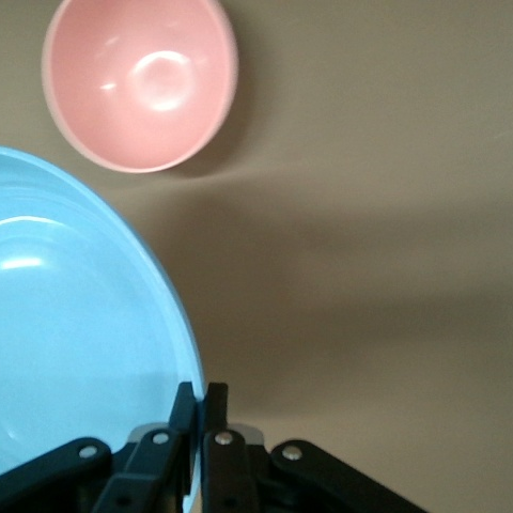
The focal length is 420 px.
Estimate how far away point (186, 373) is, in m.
0.180
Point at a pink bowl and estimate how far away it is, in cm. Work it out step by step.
Location: (140, 72)
Opposite edges: (43, 86), (235, 86)
Size in the image = 235 - 43 = 192 px
Physical size ~ 13.7 cm
Depth = focal length * physical size / size in the image = 420 * 13.7 / 192 = 30.0 cm
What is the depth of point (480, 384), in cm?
33.7
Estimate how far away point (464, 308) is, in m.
0.327
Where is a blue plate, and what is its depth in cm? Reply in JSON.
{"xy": [39, 328], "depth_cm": 20.9}
